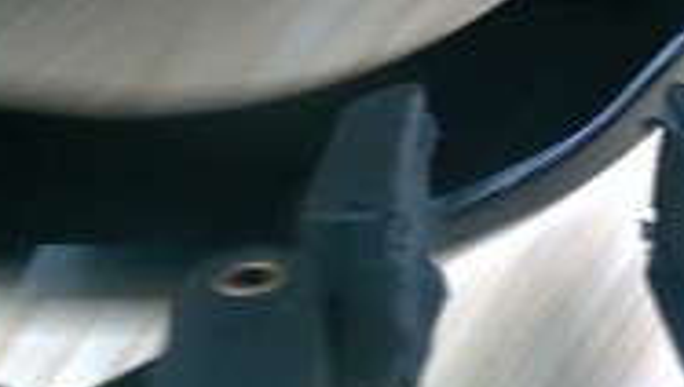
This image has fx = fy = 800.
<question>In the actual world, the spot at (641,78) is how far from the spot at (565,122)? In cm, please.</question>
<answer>2 cm</answer>
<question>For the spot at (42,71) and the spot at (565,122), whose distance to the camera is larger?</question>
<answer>The spot at (42,71)</answer>
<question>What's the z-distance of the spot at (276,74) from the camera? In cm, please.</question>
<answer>18 cm</answer>
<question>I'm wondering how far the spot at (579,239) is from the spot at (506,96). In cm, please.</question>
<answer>3 cm</answer>
